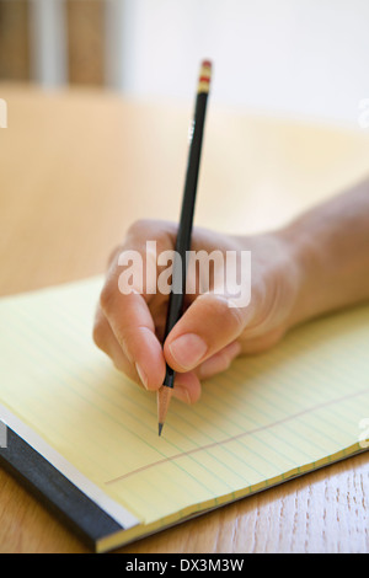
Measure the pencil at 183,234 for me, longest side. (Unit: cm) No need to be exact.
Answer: 18
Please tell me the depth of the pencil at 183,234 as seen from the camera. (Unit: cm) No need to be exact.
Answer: 50
